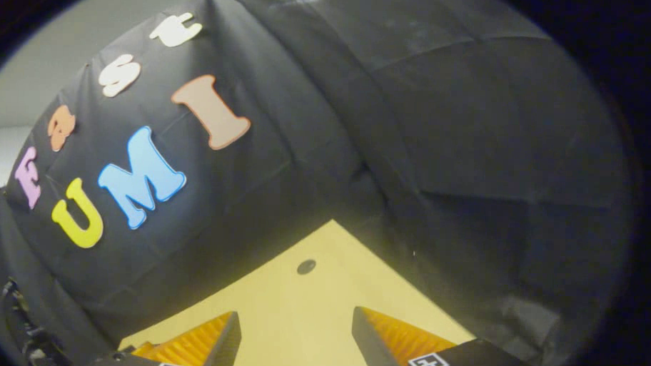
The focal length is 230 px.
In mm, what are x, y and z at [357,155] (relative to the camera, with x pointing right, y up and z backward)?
(128, 124, -903)

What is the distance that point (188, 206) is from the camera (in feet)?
2.46

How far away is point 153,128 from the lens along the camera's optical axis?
66.8 centimetres

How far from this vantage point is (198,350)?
2.64 inches

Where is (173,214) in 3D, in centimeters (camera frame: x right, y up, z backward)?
(-58.6, -12.0, -73.5)

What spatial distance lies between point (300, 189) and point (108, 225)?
863 millimetres

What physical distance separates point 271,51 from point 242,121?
1.130ft

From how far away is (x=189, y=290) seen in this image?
771 mm

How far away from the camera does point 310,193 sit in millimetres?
917

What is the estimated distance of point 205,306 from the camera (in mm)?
546

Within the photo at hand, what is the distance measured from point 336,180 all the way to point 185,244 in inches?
26.90

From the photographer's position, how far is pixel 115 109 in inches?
23.47

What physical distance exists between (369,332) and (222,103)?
0.89 meters

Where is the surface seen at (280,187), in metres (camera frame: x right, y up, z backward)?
(-0.175, -0.021, -0.875)

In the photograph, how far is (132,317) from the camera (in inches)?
24.90

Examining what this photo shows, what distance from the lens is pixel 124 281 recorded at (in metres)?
0.64

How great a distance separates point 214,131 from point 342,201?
591 millimetres

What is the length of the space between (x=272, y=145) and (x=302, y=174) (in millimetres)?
175
